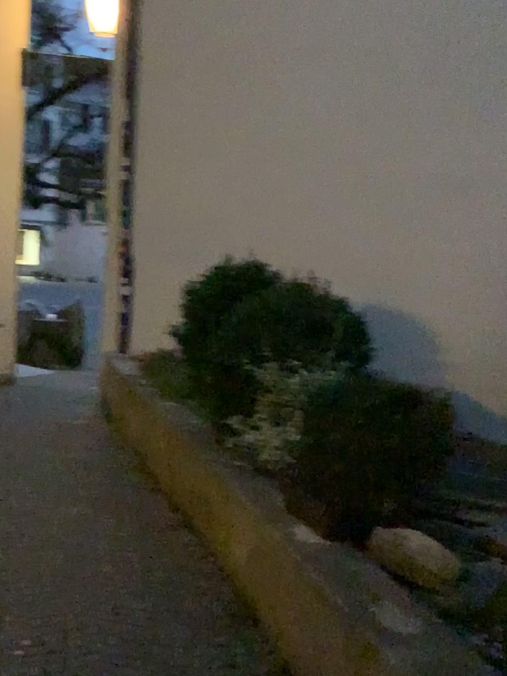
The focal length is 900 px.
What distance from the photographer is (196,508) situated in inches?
172

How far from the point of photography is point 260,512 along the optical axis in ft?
12.3

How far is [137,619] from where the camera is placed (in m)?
3.55

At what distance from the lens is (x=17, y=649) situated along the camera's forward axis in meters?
3.21

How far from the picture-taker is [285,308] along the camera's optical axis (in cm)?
499

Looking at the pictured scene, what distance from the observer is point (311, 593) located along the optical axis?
119 inches

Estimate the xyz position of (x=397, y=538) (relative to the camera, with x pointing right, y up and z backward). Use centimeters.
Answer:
(51, -71, -319)

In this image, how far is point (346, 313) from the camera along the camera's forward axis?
197 inches

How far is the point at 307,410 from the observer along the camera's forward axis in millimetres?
3970

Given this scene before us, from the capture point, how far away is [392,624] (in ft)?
8.50
